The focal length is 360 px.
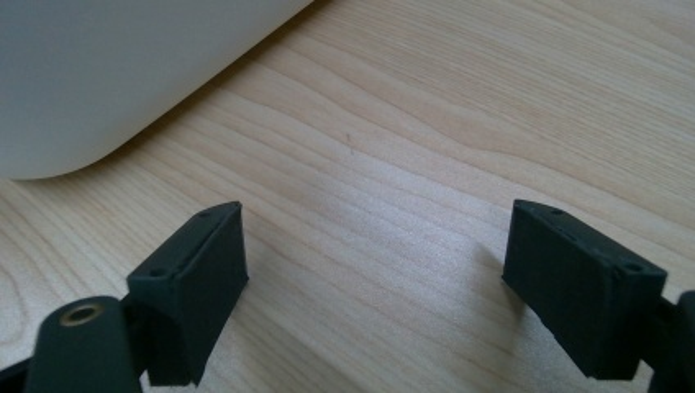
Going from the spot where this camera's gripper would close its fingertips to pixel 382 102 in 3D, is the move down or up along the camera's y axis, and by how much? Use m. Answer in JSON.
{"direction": "up", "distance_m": 0.043}

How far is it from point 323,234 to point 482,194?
5.5cm

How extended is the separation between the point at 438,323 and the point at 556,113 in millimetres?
94

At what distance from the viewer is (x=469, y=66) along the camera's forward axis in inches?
5.83

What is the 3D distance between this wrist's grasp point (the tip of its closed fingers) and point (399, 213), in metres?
0.008

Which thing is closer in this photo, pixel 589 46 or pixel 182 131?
pixel 182 131

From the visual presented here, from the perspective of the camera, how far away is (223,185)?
0.12m

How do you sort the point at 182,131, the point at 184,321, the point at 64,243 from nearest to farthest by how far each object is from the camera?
the point at 184,321
the point at 64,243
the point at 182,131

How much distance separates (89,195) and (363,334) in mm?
100

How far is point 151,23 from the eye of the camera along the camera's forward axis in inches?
4.09

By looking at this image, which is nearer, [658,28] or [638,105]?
[638,105]

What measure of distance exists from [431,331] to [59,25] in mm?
123

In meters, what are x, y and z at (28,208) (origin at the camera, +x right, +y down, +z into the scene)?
(-0.103, 0.004, 0.115)

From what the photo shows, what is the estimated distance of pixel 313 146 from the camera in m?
0.13

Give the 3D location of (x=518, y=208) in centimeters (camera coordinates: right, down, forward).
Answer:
(4.1, 0.3, 8.4)

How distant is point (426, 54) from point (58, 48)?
126 mm

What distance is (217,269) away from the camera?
0.07 metres

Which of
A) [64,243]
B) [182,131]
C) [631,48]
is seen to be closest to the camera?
[64,243]

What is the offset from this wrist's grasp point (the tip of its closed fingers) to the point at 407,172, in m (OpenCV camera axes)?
(0.012, -0.015, 0.010)

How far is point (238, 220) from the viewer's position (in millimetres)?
85

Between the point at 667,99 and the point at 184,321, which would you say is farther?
the point at 667,99

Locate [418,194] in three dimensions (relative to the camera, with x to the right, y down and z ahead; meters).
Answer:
(0.024, -0.001, 0.119)

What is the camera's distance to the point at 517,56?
15.1 cm

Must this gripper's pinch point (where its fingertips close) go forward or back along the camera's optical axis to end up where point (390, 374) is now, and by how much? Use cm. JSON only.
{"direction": "back", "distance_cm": 2.0}

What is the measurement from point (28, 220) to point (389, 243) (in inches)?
4.52

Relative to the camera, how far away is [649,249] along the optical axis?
4.32 inches

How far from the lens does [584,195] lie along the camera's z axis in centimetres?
11.9
